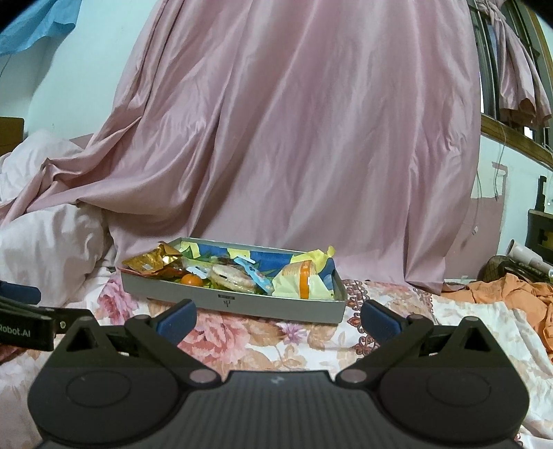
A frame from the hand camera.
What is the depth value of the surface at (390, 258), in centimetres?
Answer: 69.1 cm
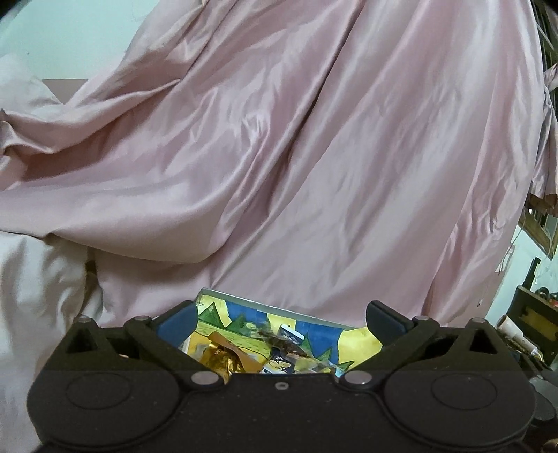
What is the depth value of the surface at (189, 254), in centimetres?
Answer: 31.1 cm
